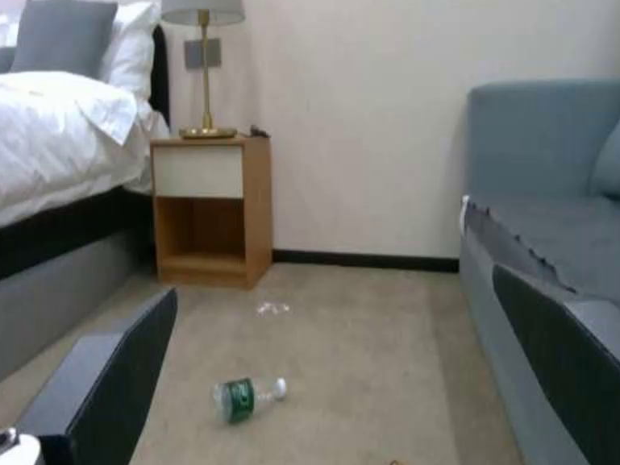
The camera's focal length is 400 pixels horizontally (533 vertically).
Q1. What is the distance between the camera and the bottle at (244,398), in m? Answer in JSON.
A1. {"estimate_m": 0.85}

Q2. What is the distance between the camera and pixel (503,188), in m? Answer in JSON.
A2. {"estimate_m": 1.44}

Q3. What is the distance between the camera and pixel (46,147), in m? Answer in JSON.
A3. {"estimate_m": 1.09}

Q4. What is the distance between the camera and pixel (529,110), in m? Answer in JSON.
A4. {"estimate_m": 1.40}

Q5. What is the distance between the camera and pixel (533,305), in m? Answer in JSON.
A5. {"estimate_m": 0.11}

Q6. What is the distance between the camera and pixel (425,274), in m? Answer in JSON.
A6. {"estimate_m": 1.67}

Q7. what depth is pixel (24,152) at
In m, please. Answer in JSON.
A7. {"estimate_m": 1.02}

